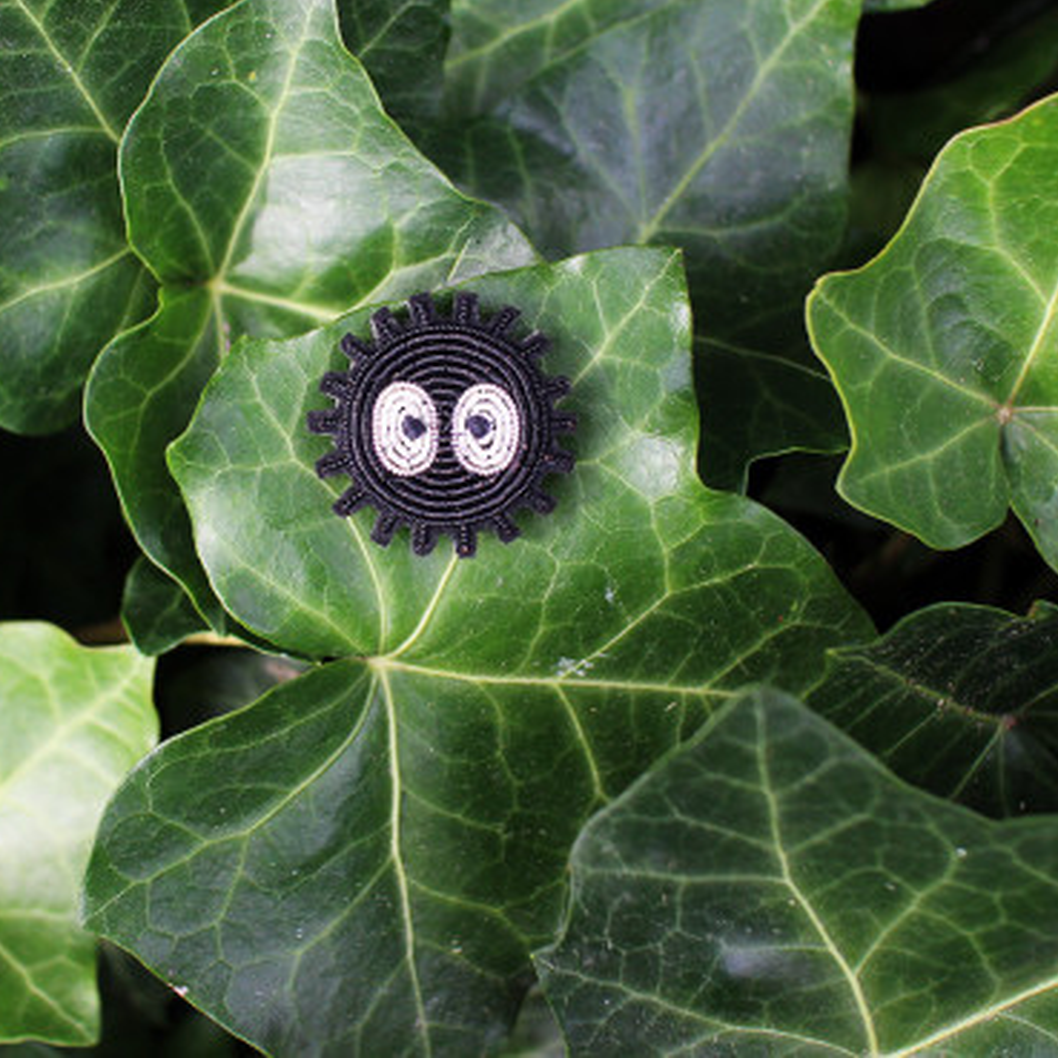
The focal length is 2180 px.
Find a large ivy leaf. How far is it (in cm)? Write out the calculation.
Position in the image: (442, 686)
Edge pixels: (202, 1007), (683, 296)
Size in the image = sqrt((683 - 202)^2 + (1007 - 296)^2) = 858 px
Physical size: about 11.5 cm
Distance = focal length * physical size / size in the image = 2180 * 11.5 / 858 = 29.2 cm
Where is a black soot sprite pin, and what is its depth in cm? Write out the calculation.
Position in the image: (445, 425)
Edge pixels: (334, 371), (569, 471)
Size in the image = sqrt((569 - 334)^2 + (471 - 371)^2) = 255 px
Physical size: about 3.4 cm
Distance = focal length * physical size / size in the image = 2180 * 3.4 / 255 = 29.1 cm
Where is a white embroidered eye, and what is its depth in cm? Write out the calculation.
Position in the image: (405, 428)
Edge pixels: (402, 385), (408, 477)
Size in the image = sqrt((408 - 402)^2 + (477 - 385)^2) = 92 px
Physical size: about 1.2 cm
Distance = focal length * physical size / size in the image = 2180 * 1.2 / 92 = 28.4 cm
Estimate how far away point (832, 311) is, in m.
0.288
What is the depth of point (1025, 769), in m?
0.297
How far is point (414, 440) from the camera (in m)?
0.291
